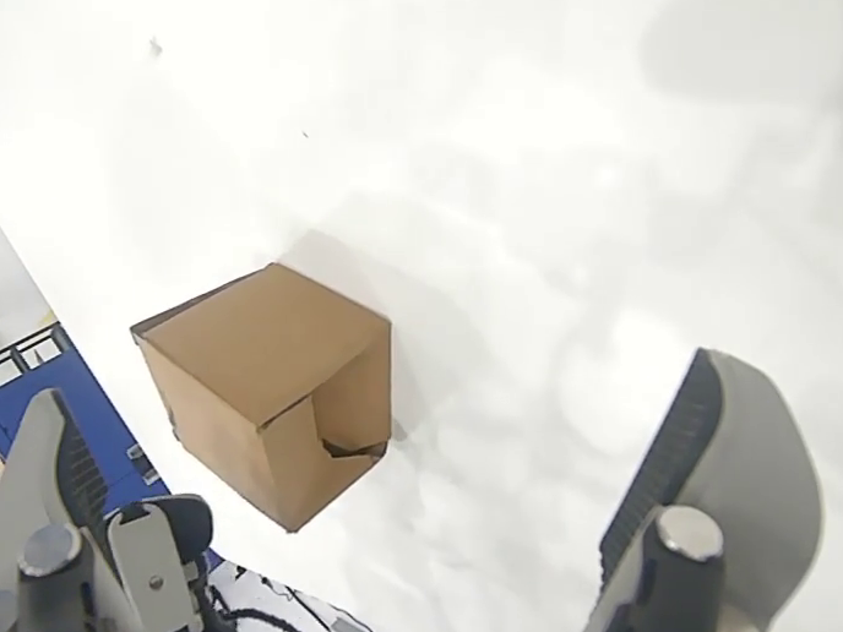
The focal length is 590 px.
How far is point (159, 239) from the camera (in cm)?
38.7
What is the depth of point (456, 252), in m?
0.22
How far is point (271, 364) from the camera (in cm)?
24.2
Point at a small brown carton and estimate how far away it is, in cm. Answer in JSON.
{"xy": [266, 374], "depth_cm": 23.8}
